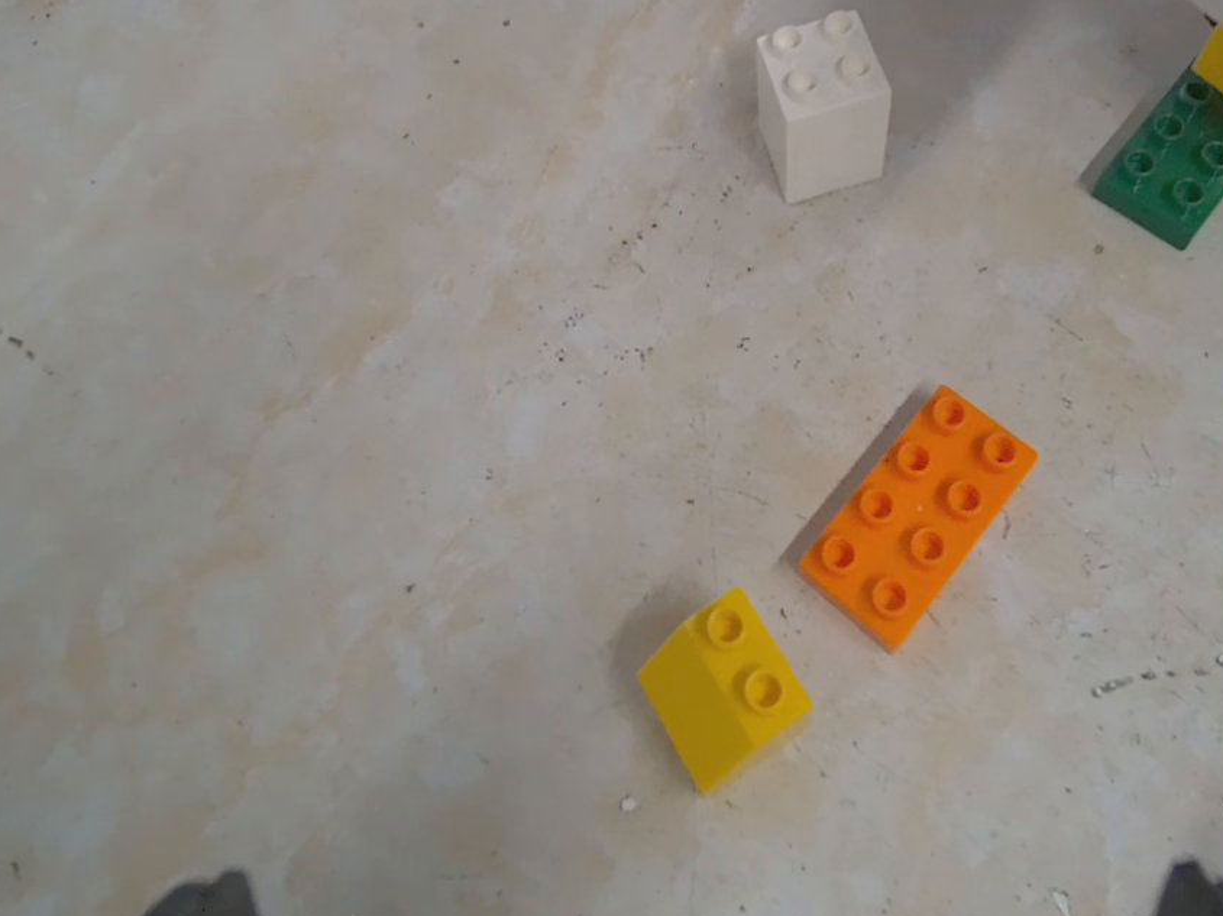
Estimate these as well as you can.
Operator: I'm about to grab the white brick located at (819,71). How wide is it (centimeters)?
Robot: 3.7 centimeters
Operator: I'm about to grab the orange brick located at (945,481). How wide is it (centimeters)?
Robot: 3.0 centimeters
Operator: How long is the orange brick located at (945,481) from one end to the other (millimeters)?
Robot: 62 millimeters
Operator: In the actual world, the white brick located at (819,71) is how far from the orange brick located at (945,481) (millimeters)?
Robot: 112 millimeters
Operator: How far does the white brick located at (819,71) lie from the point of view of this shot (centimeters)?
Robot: 27.6 centimeters
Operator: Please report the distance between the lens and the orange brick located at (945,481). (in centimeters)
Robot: 25.3 centimeters
